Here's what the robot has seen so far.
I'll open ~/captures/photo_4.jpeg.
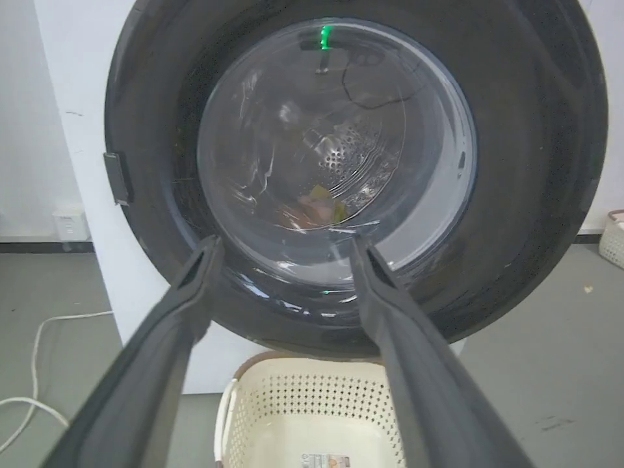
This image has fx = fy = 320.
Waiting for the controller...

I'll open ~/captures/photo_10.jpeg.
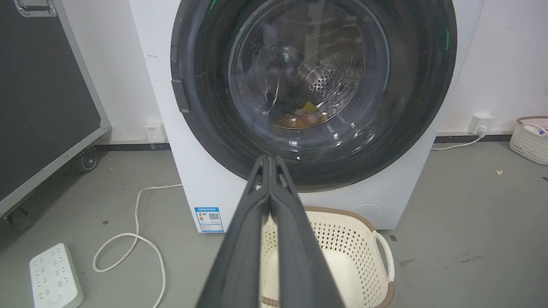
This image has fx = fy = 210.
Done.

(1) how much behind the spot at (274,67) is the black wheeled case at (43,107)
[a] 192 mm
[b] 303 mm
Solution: b
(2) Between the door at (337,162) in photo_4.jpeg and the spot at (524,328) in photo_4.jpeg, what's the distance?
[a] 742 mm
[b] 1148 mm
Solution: a
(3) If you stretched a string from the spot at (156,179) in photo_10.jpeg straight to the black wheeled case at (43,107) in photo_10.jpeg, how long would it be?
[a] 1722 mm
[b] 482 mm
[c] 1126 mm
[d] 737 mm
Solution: b
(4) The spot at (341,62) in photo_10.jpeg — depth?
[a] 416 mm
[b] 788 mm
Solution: a
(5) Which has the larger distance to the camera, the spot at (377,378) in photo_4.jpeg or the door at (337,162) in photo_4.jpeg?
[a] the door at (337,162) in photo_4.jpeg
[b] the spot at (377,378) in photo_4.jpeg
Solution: b
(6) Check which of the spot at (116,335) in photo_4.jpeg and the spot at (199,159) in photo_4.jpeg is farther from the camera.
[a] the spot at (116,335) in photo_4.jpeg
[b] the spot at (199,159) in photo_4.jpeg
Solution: a
